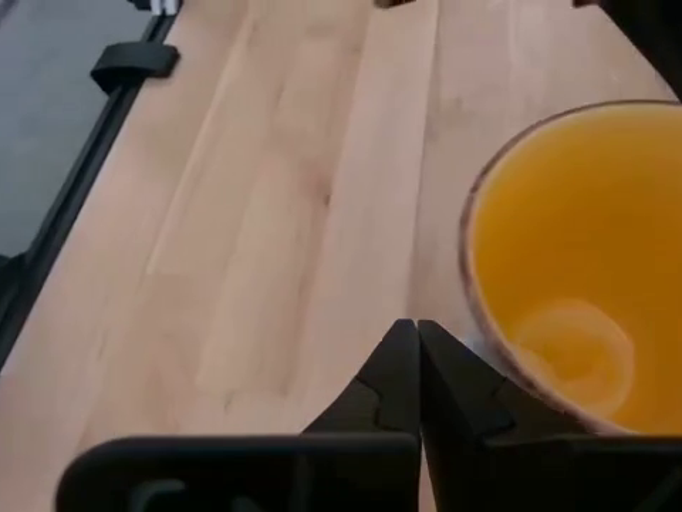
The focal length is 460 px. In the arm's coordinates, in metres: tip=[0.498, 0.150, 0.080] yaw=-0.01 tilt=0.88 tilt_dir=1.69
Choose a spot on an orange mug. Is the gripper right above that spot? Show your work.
Orange mug: at (648, 219)
Spot straight below the gripper: (436, 411)
Offset right in the picture: about 0.064 m
Offset up in the picture: about 0.036 m
Picture right, in the arm's axes = (cos(yaw), sin(yaw)) = (cos(-0.01), sin(-0.01)) = (1.000, -0.010)
Picture up, in the arm's axes = (-sin(yaw), cos(yaw)) = (0.010, 1.000)
Move = offset right * picture right + offset up * picture up = 0.064 * (1.000, -0.010) + 0.036 * (0.010, 1.000) = (0.064, 0.035) m
New position = tip + move = (0.498, 0.150) + (0.064, 0.035) = (0.562, 0.185) m
Length of the move = sqrt(0.064^2 + 0.035^2) = 0.073 m
Lined up (within 0.02 m)? 0.073 >= 0.02, so no
